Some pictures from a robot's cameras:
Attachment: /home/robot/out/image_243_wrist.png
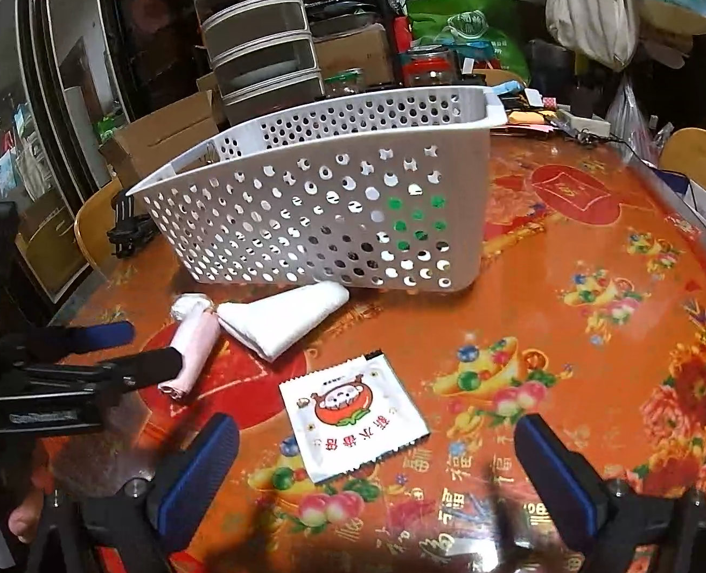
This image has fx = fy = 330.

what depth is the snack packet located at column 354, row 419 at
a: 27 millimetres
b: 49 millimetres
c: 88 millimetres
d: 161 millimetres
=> d
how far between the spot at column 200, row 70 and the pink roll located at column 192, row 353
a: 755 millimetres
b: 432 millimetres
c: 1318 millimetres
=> c
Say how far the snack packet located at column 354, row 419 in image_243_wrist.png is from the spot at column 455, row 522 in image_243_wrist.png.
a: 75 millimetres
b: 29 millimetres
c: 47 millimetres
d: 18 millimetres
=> a
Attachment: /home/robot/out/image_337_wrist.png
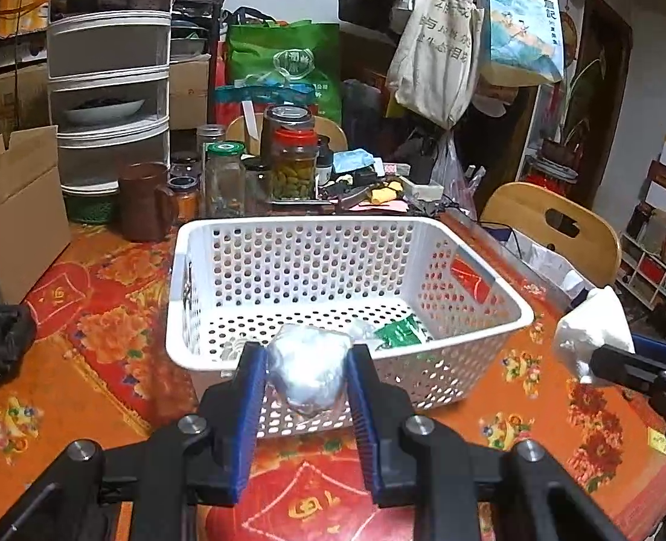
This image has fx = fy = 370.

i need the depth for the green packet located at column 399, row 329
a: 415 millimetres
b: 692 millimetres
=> a
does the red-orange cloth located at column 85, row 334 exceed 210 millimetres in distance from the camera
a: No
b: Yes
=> b
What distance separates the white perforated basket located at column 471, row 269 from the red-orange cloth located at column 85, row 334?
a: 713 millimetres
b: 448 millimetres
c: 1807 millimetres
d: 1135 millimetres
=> b
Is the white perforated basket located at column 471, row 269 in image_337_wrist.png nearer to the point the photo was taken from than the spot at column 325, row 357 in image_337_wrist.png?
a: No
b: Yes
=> a
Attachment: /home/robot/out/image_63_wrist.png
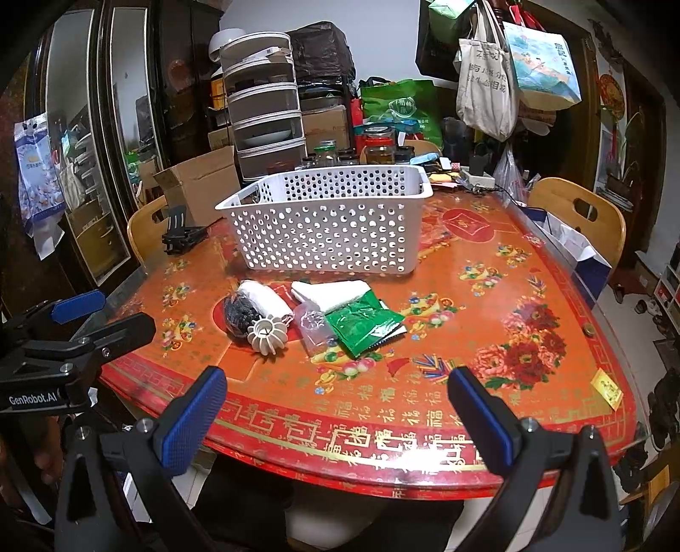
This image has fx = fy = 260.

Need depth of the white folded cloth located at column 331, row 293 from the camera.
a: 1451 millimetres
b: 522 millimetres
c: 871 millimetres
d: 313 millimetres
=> d
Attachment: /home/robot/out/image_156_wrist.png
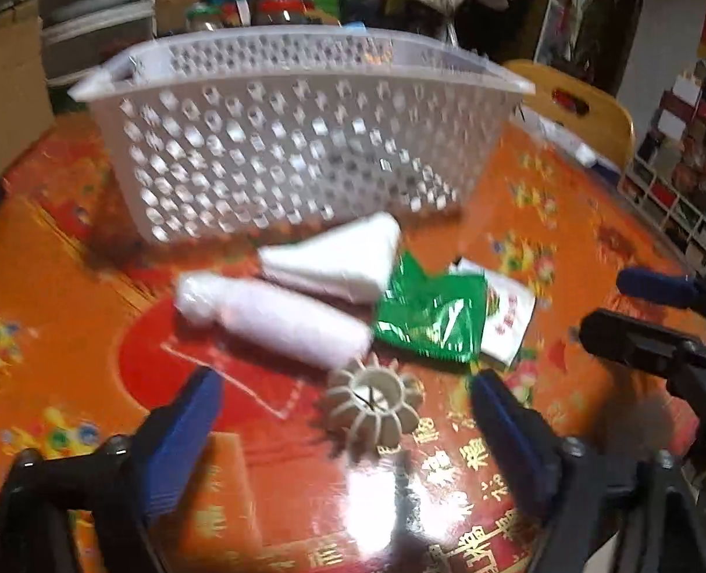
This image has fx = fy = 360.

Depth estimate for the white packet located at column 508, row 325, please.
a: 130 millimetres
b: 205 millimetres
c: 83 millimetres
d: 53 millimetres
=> b
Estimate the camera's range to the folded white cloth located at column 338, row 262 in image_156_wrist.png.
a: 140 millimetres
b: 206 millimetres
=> b
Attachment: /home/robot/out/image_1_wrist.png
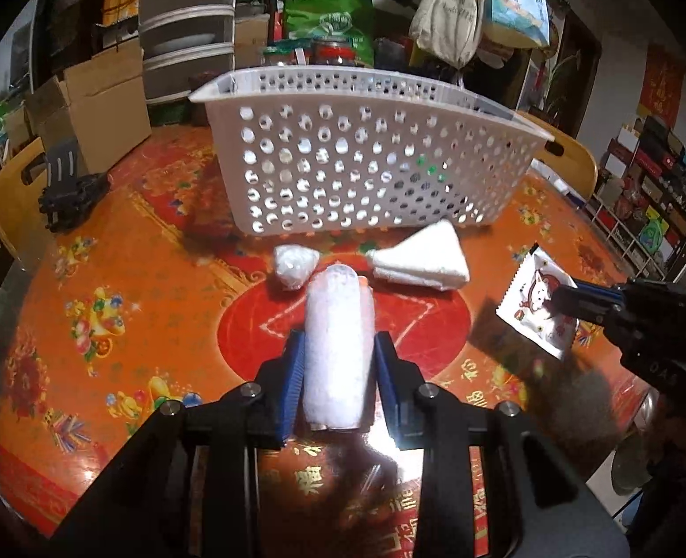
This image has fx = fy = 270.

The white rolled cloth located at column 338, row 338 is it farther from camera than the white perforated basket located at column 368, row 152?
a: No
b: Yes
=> a
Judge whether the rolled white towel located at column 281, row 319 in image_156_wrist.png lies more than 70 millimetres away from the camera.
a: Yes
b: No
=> a
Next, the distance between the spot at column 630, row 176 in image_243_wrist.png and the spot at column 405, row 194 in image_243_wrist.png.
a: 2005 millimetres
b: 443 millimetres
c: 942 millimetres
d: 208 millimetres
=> b
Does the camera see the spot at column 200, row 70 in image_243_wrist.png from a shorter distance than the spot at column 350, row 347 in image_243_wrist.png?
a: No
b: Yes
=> a
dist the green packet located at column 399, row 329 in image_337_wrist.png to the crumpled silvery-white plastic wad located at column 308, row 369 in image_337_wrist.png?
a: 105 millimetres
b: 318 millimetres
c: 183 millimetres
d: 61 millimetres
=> b
